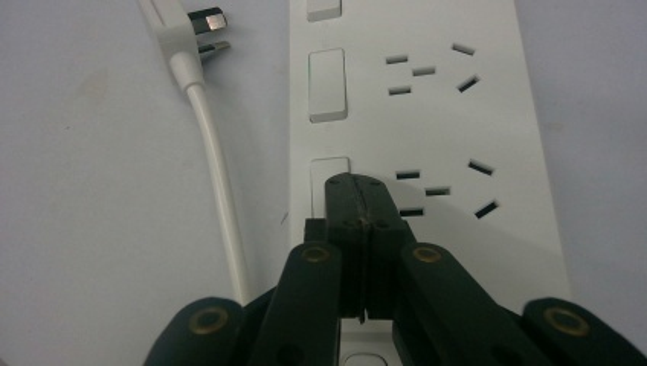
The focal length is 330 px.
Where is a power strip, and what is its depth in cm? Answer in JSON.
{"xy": [412, 109], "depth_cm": 11.7}
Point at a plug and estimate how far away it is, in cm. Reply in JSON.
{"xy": [176, 26], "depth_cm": 13.8}
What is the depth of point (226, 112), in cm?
16.3
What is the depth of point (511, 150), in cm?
10.7
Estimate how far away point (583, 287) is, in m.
0.115
